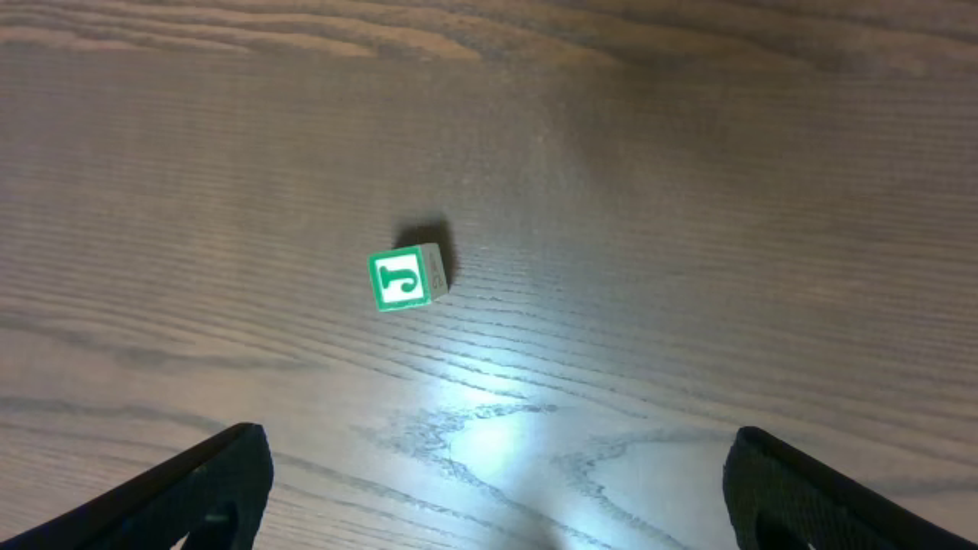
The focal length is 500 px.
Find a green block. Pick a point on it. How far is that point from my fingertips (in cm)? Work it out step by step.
Where the fingertips would meet: at (487, 451), depth ≈ 9.5 cm
Green block: at (408, 281), depth ≈ 24.7 cm
Forward = object depth − fingertip depth = 24.7 − 9.5 = 15.2 cm
Right of the fingertips ≈ -4.0 cm
Down from the fingertips ≈ -3.1 cm
Distance = √(forward² + right² + down²) = √(15.2² + (-4.0)² + (-3.1)²) = 16.0 cm
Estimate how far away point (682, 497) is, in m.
0.265
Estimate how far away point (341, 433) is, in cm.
30.1
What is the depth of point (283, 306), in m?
0.299
